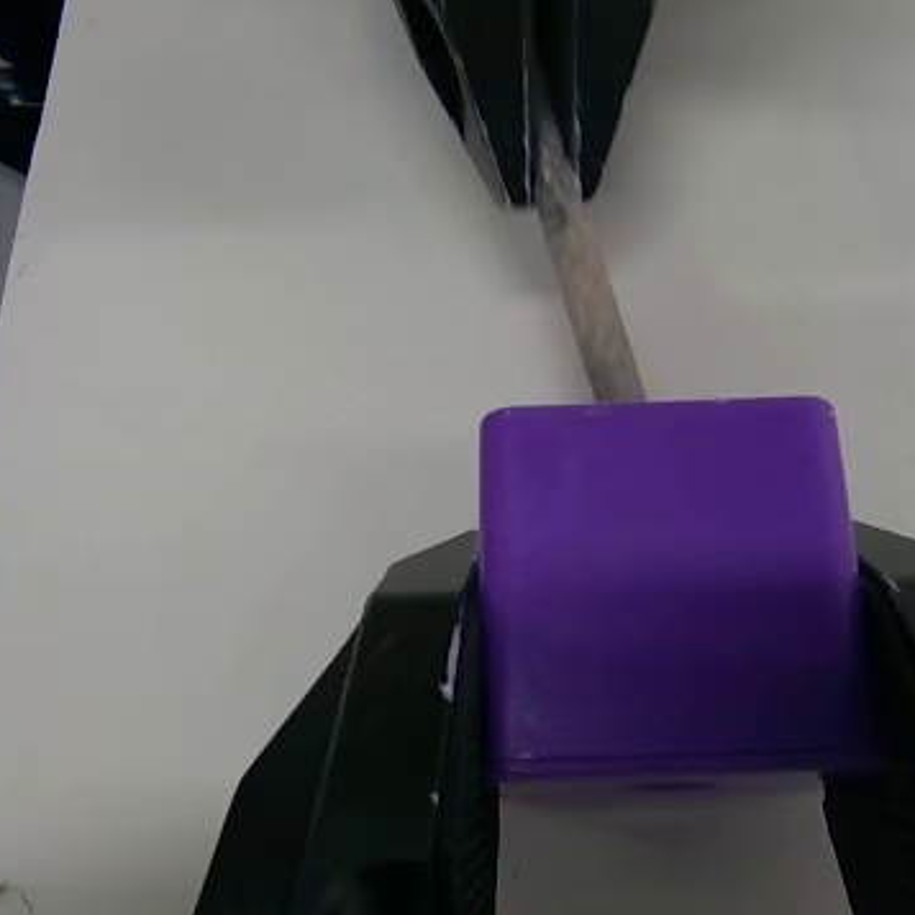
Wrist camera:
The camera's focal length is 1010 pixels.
true width of the purple block (inches) = 1
